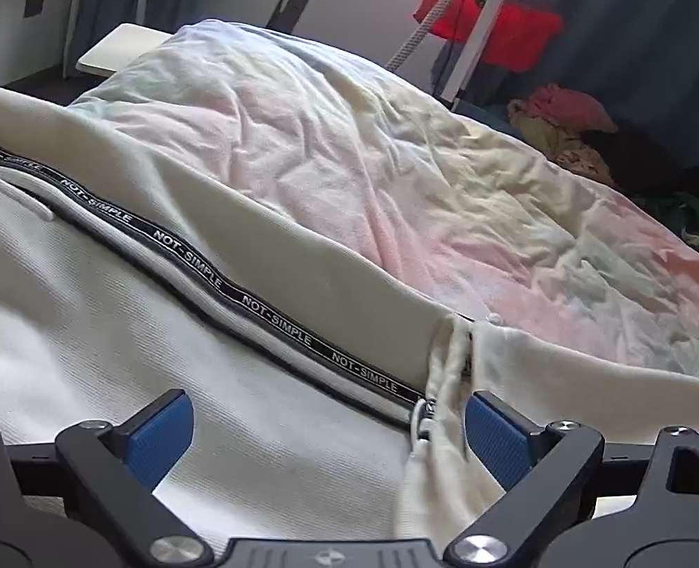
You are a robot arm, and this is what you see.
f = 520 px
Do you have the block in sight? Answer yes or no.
No
If I'm looking through this camera, how far away is the spot at (223,342)? (in inches)
~9.3 inches
Which object has the greater depth, the bed at (395,178) or the spot at (46,21)?
The spot at (46,21)
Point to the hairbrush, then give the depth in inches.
I can't see the hairbrush here.
